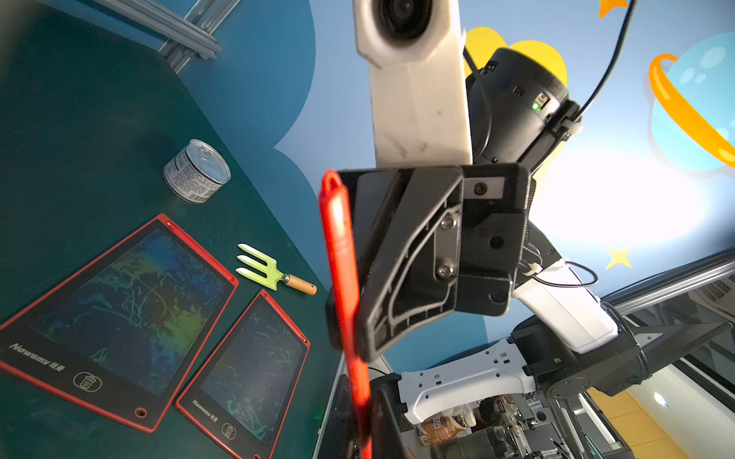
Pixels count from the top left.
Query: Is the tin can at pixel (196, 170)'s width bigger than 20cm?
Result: No
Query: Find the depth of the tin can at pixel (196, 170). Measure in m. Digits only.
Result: 0.384
